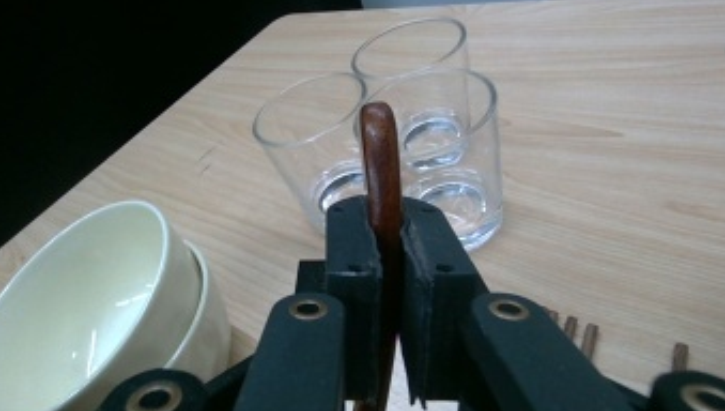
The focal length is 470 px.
For the surface at 441,409 and the surface at 9,170, which is farther from the camera?
(1) the surface at 441,409 (2) the surface at 9,170
=> 2
What is the depth value of the surface at 640,172?
(1) 22.6 inches (2) 10.8 inches
=> 2
Could you estimate how much farther the surface at 259,63 is from the camera than the surface at 133,279?
(1) 22.9 inches (2) 12.2 inches
=> 2
